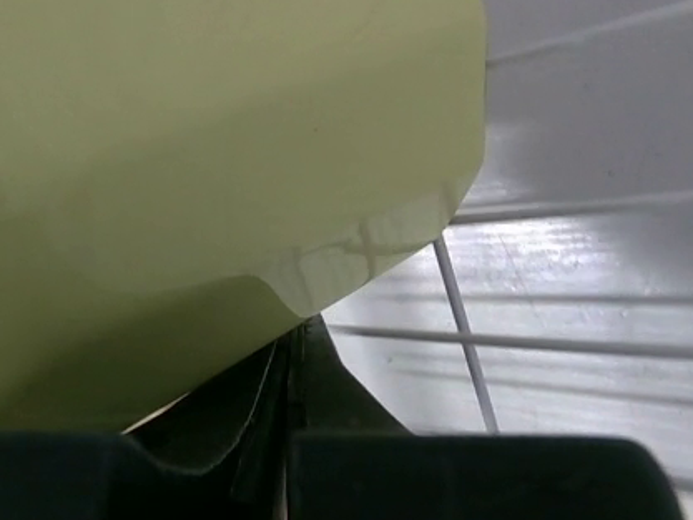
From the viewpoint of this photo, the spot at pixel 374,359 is 22 cm away.
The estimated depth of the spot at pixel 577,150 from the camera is 15 cm.
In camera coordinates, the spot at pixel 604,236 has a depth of 16 cm.
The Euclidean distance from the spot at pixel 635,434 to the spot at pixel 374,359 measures 8 cm.
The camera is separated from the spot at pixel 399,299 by 20 cm.
